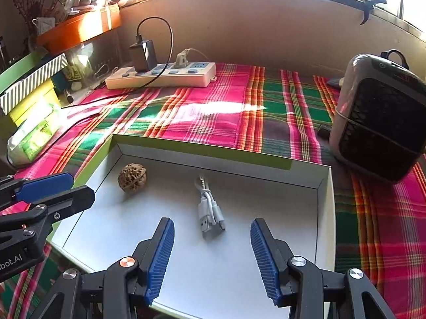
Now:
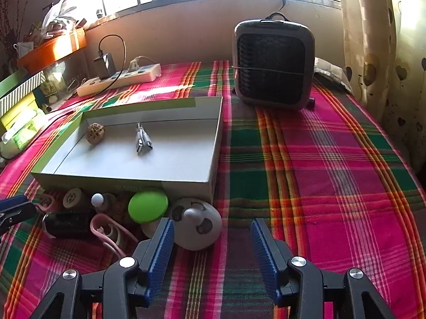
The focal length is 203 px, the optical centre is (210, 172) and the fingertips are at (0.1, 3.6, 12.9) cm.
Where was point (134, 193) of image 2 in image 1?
out of view
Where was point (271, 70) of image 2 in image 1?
[384, 136]
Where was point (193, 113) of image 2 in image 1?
[284, 175]
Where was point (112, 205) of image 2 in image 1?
out of view
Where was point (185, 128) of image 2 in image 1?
[270, 198]
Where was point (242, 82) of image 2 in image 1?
[344, 137]
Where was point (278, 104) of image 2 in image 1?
[377, 176]
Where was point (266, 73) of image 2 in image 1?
[377, 136]
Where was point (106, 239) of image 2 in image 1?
out of view
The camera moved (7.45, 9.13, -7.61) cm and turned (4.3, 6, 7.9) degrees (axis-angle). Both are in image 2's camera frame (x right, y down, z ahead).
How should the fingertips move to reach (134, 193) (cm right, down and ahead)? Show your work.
In image 1: out of view, so can't triangulate
Estimated depth ≈ 16.9 cm
Right of the camera ≈ -6.7 cm
Down from the camera ≈ 1.8 cm
Offset = (right, down, depth) − fingertips = (-6.7, 1.8, 16.9) − (0.1, 3.6, 12.9) = (-6.8, -1.8, 4.0) cm
Between the fingers? no
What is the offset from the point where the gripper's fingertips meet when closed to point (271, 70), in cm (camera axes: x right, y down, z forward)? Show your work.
In image 1: (384, 136)
Lens distortion: too large to triangulate
Estimated depth ≈ 23.6 cm
Right of the camera ≈ 8.0 cm
Down from the camera ≈ -13.6 cm
Offset = (right, down, depth) − fingertips = (8.0, -13.6, 23.6) − (0.1, 3.6, 12.9) = (7.9, -17.2, 10.7) cm
Between the fingers? no
